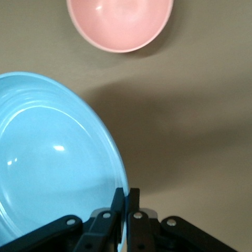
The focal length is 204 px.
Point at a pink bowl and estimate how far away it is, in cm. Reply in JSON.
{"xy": [120, 23], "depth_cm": 30.1}
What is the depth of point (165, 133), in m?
0.353
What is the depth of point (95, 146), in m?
0.161
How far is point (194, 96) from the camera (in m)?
0.333
